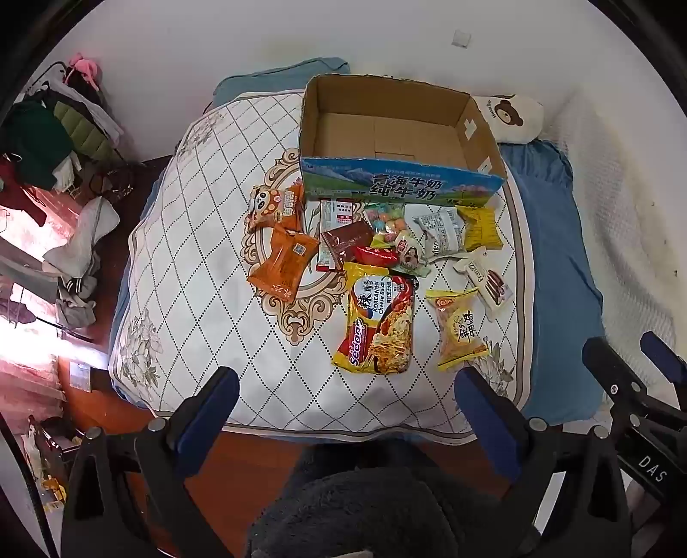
Tell me if pixel 490,379 is nearer to the camera than 70 cm.
yes
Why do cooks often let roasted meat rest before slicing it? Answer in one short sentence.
Resting helps the meat hold on to its juices when it is cut.
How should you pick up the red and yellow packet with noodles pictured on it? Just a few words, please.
Grip it gently, without crushing it.
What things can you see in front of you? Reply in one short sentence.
I can see an open cardboard box, assorted snack packets, a patterned cloth, some clothes and a white pillow.
What is the depth value of pixel 242,282? Tell me briefly.
About 41.3 cm.
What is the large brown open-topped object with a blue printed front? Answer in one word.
Box
So is the blue printed milk label at 404,184 further from the camera than 20 cm, would you say?
yes
